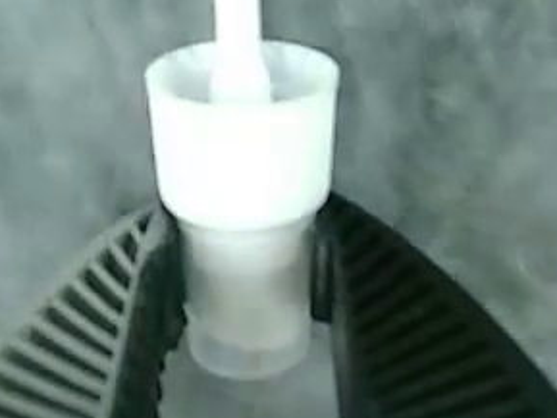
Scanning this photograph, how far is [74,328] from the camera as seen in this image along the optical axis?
0.337ft

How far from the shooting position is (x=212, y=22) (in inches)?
4.43

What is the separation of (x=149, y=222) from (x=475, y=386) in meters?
0.050

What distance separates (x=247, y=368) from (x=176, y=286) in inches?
0.67

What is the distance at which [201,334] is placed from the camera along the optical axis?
0.128 meters

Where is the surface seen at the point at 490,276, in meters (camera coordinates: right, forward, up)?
(0.033, 0.135, -0.010)

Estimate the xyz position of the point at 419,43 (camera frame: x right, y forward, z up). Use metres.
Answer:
(0.019, 0.116, 0.022)

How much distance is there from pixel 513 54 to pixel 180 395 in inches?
2.82

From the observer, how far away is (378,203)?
12.7cm

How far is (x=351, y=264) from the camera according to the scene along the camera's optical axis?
114 millimetres

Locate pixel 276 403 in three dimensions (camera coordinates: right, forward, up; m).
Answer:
(0.000, 0.140, -0.030)

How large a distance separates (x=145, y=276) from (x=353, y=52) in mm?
40

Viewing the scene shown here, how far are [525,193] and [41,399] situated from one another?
0.073 metres

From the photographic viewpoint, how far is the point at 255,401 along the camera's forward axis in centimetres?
14.0

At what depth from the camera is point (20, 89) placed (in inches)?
4.49

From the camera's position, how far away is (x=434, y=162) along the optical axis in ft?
0.407

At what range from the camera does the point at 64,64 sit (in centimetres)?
11.3
